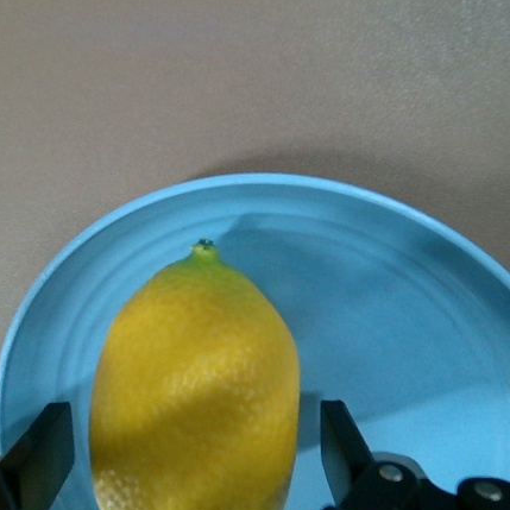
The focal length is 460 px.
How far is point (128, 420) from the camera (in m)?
0.117
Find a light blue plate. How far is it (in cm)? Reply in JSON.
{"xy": [415, 348], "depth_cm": 14.9}
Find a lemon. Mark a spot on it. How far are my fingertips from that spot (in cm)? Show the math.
Where the fingertips would meet: at (197, 410), depth ≈ 16.4 cm
Lemon: at (195, 397), depth ≈ 11.3 cm
Ahead = object depth − fingertip depth = 11.3 − 16.4 = -5.1 cm
Right of the fingertips ≈ 0.3 cm
Down from the fingertips ≈ -2.2 cm
Distance = √(ahead² + right² + down²) = √((-5.1)² + 0.3² + (-2.2)²) = 5.6 cm
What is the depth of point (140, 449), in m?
0.115
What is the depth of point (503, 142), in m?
0.142
